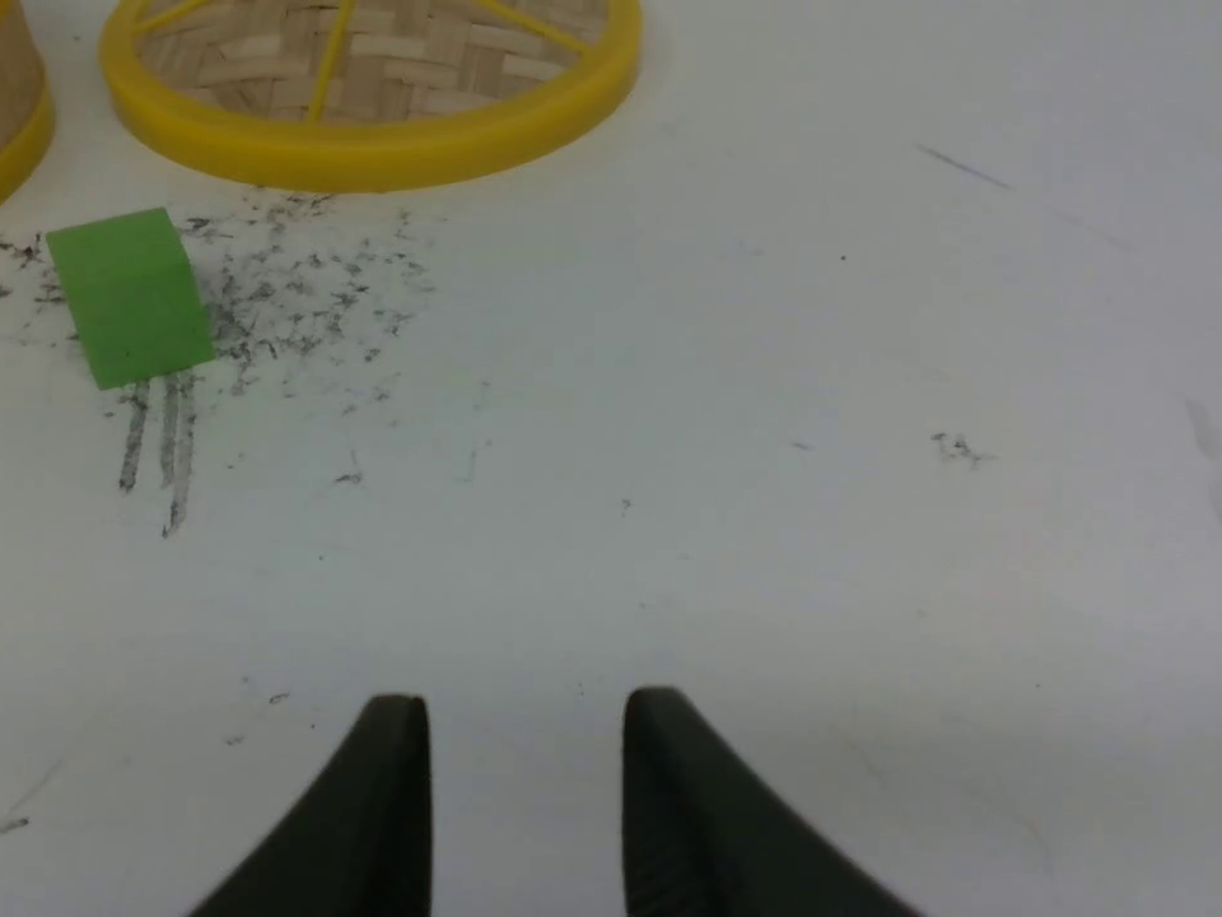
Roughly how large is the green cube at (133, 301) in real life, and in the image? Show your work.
Actual size ≈ 4.7 cm
Edges: (105, 220), (160, 375)
Size in pixels = sqrt((160 - 105)^2 + (375 - 220)^2) = 164 px
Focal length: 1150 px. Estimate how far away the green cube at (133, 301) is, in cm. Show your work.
Distance = focal length * actual size / size in pixels = 1150 * 4.7 / 164 = 33.0 cm
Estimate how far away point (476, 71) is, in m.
0.426
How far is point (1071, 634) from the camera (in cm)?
26.2
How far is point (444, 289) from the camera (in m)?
0.367
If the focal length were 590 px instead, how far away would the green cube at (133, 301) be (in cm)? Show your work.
Distance = focal length * actual size / size in pixels = 590 * 4.7 / 164 = 16.9 cm
